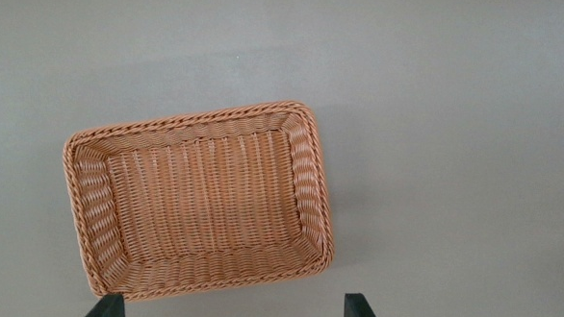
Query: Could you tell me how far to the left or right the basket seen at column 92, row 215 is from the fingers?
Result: left 8.7 inches
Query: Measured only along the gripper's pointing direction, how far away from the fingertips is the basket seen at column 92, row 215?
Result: about 13.7 inches
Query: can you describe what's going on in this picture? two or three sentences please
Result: an empty woven basket sits on a plain grey surface, seen from above. it's brownish-orange and roughly rectangular with rounded corners. the dark tips of a gripper poke in at the bottom edge, and the rest of the surface is bare.
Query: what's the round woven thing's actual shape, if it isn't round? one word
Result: rectangular
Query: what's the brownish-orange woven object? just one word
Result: basket
